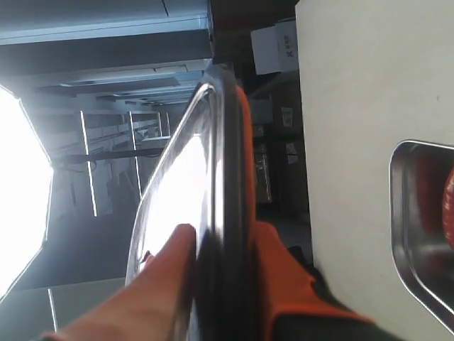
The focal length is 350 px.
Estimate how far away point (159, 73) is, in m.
3.958
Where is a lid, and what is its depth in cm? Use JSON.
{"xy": [220, 142], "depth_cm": 10.5}
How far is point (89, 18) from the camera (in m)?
2.081
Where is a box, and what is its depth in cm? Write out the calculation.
Location: (412, 213)
Endpoints: (421, 141), (421, 304)
Size in pixels = 304 − 141 = 163 px
Real size ≈ 14.7 cm
Distance = focal length × real size ÷ size in pixels = 350 × 14.7 ÷ 163 = 31.6 cm
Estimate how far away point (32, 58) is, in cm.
264.3
